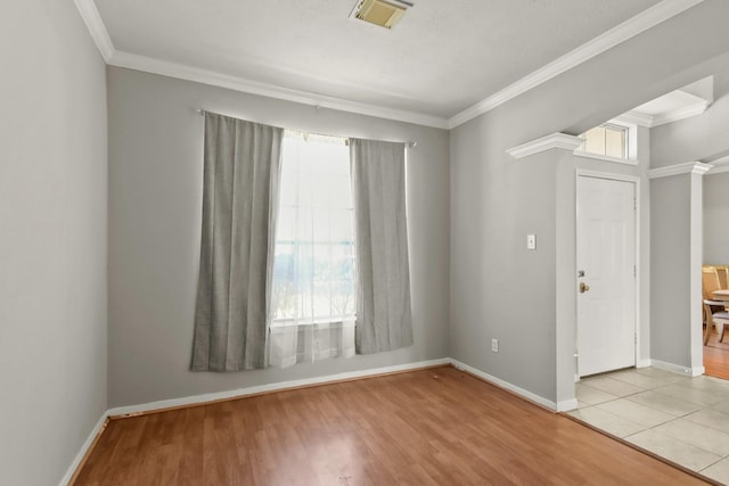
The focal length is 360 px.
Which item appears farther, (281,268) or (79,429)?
(281,268)

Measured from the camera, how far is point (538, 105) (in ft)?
10.1

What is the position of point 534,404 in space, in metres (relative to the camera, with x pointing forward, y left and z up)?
(3.01, -1.41, -1.34)

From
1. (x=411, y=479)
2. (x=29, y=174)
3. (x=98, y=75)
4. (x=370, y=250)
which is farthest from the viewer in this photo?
(x=370, y=250)

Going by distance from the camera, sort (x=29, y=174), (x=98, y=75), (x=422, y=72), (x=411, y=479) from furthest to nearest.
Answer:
1. (x=422, y=72)
2. (x=98, y=75)
3. (x=411, y=479)
4. (x=29, y=174)

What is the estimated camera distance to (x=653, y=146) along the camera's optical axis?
4.07m

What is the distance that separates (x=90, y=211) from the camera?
2.36m

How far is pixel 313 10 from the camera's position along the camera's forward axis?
2.26m

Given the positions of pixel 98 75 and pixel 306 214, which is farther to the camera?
pixel 306 214

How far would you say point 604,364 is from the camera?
3754 millimetres

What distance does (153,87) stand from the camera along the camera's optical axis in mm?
2879

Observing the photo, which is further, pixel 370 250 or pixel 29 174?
pixel 370 250

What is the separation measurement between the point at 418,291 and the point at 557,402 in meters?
1.63

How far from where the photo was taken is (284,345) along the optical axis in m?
3.26

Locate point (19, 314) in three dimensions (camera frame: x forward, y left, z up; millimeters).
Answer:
(1496, 1421, -296)

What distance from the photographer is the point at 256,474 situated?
82.0 inches

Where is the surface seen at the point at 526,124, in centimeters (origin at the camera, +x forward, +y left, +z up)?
(318, -142, 104)

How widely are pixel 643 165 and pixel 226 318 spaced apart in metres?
4.62

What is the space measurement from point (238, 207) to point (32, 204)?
1.56 m

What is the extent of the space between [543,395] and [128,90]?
410 centimetres

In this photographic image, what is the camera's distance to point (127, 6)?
223cm

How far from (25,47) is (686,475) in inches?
154

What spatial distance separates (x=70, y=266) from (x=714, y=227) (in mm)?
8705
